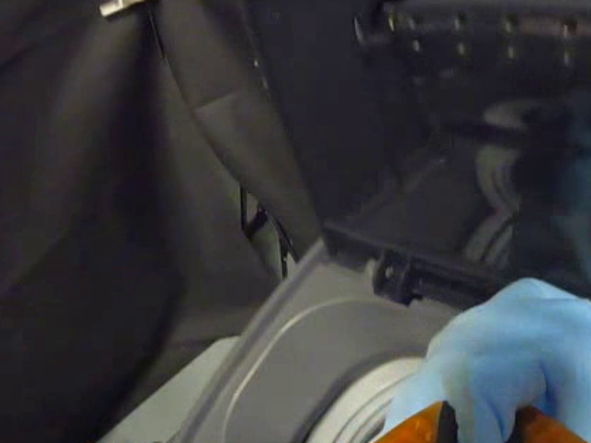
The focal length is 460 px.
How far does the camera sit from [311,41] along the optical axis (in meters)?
0.212

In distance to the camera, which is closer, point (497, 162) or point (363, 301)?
point (497, 162)

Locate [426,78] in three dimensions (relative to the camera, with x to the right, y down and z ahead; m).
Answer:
(0.051, -0.069, 0.180)

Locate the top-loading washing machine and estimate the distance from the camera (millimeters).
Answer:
(248,402), 287 millimeters

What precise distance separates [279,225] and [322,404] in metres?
0.808

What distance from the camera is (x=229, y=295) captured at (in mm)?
1314

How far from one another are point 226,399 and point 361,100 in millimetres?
226

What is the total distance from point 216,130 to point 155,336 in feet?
2.306

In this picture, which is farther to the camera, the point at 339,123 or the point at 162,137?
the point at 162,137

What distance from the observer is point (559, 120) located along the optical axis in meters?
0.150

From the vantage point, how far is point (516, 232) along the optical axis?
214mm

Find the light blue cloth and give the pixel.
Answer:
[545, 360]

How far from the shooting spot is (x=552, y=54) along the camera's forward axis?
131mm

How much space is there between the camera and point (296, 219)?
1.056 m

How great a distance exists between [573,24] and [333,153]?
0.165 metres

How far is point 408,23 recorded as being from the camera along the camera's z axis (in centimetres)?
16.6

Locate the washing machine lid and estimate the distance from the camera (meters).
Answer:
(587,120), 0.140 meters

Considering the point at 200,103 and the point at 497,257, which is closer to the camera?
the point at 497,257

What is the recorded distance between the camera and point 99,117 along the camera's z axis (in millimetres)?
809

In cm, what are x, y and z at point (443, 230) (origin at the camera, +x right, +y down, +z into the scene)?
(8.5, 0.6, 25.6)
